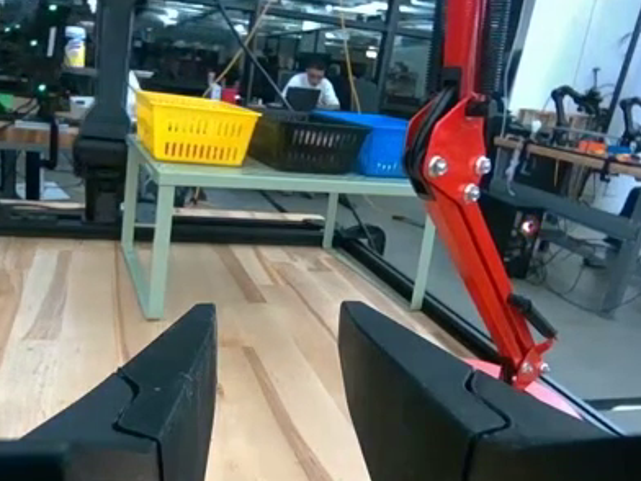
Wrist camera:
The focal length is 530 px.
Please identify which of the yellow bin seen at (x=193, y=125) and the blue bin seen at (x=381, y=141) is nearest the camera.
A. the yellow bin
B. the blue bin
A.
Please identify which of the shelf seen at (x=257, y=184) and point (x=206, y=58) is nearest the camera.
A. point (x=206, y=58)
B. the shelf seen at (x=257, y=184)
B.
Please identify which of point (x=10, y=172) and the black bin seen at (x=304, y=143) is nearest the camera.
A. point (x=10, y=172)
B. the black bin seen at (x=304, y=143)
B.
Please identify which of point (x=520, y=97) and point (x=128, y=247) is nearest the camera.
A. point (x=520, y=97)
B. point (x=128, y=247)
B.
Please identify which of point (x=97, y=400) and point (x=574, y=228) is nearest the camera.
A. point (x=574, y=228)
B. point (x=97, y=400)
B.
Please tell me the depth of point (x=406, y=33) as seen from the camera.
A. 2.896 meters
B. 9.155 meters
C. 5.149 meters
C.
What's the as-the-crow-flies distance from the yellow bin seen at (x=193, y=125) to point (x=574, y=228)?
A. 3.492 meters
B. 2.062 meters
A.
